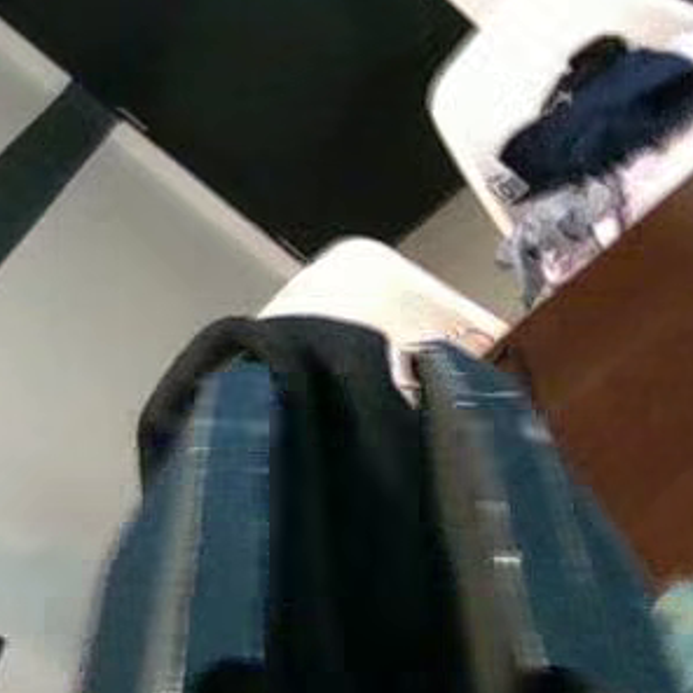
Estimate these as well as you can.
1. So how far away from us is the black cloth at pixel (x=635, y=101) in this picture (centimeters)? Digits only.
91.8
